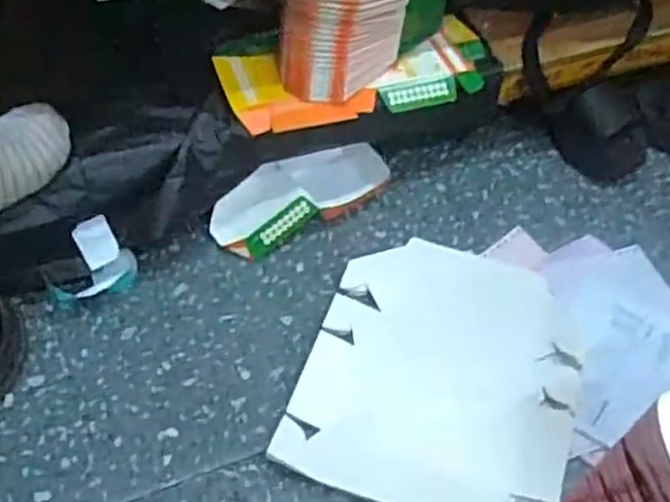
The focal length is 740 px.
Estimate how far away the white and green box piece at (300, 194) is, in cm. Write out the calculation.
Opposite edges: (212, 239), (377, 151)
True span ≈ 24.7 cm
Span in pixels = √((377 − 212)² + (239 − 151)²) = 187 px
Depth = focal length × true span ÷ span in pixels = 740 × 24.7 ÷ 187 = 97.7 cm
